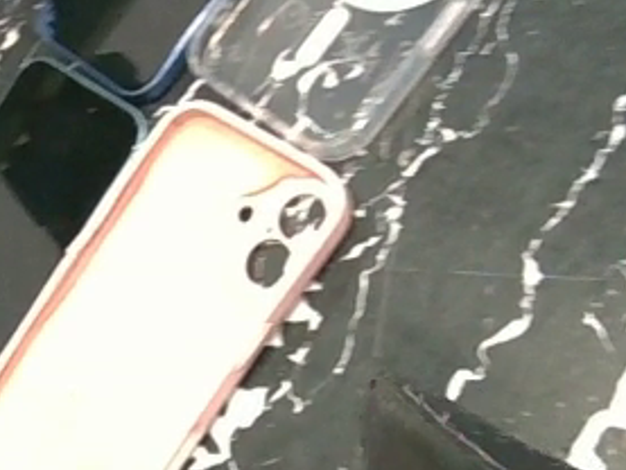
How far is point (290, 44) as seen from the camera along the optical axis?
0.332m

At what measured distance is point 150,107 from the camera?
0.346 meters

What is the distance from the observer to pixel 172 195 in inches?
12.79

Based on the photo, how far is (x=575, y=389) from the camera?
269 mm

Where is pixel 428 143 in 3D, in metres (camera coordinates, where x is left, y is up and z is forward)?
(-0.033, 0.027, 0.305)

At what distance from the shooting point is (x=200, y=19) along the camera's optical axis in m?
0.339

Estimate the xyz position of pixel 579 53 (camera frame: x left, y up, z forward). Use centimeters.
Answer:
(-7.3, 5.1, 29.8)

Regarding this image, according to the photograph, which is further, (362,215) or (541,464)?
(362,215)

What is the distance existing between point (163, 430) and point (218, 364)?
0.027m

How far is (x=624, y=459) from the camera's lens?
0.260m

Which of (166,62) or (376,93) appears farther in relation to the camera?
(166,62)

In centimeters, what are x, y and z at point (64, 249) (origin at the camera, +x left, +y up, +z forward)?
(8.6, -0.5, 33.1)

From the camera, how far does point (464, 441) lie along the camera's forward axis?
0.112 meters

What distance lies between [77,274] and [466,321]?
0.130 meters

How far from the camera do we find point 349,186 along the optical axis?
1.016 ft

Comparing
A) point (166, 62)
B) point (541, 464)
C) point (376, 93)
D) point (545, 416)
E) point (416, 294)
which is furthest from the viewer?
point (166, 62)

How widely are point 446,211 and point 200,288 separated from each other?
7.9 centimetres

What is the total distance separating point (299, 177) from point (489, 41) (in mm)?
69

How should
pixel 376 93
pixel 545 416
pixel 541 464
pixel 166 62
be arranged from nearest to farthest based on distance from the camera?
1. pixel 541 464
2. pixel 545 416
3. pixel 376 93
4. pixel 166 62

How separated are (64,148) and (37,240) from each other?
0.114 feet

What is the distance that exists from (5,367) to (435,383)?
144mm

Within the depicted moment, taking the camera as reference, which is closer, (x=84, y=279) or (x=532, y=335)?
(x=532, y=335)

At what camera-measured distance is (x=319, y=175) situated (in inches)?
11.95
